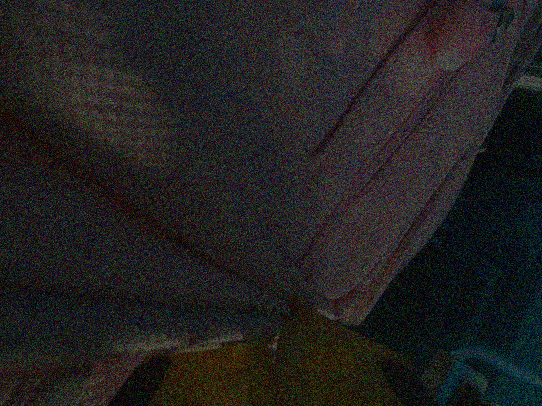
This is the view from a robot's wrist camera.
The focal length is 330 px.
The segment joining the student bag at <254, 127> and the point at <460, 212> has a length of 660 millimeters.
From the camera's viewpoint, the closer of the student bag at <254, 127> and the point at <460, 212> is the student bag at <254, 127>.
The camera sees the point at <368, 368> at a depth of 60 millimeters.
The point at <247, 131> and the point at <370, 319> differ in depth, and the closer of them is the point at <247, 131>.
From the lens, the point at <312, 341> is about 71 millimeters away.
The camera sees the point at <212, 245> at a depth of 66 millimeters.
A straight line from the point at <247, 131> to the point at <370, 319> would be 664 millimeters long.
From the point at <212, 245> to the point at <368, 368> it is 38 millimeters.
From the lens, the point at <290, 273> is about 87 millimeters away.
